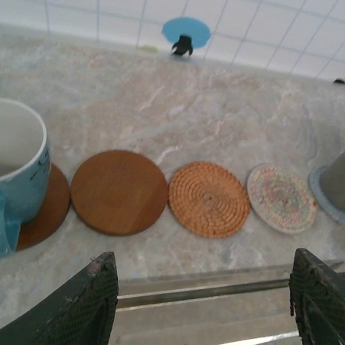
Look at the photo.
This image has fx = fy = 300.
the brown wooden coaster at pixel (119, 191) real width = 10.7 centimetres
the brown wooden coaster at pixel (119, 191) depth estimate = 34.0 centimetres
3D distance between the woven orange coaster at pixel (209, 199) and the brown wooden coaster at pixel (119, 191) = 11.1 centimetres
